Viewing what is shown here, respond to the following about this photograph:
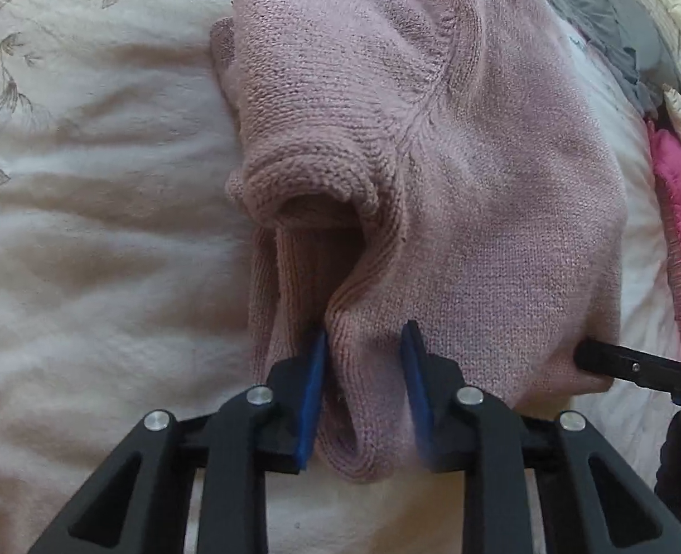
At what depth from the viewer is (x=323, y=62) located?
0.094 meters

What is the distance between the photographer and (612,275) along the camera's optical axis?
0.149 metres

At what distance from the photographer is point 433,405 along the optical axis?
7.4cm

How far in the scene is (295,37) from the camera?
92 millimetres

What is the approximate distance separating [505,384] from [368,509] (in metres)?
0.094

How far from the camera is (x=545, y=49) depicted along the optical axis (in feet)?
0.462

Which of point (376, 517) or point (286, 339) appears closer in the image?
point (286, 339)

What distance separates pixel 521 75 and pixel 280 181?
0.147m

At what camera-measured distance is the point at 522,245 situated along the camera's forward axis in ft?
0.438

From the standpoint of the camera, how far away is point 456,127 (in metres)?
0.131

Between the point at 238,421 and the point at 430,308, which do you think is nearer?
the point at 238,421

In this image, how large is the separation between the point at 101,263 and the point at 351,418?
0.110 m

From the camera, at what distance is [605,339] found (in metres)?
0.156

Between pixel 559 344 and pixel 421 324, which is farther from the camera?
pixel 559 344

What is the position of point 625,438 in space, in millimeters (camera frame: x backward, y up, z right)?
(-246, -189, 306)

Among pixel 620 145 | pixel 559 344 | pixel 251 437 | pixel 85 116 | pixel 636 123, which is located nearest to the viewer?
pixel 251 437

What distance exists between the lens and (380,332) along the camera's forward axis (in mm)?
119

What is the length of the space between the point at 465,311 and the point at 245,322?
88mm

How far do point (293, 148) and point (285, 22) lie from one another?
55mm

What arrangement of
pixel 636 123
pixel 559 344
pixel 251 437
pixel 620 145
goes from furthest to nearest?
pixel 636 123 → pixel 620 145 → pixel 559 344 → pixel 251 437

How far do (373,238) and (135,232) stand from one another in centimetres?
9.5

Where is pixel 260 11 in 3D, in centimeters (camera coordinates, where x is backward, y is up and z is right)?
(-9.1, 9.2, -3.1)

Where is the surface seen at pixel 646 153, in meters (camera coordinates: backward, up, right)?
(-0.369, 0.195, 0.508)
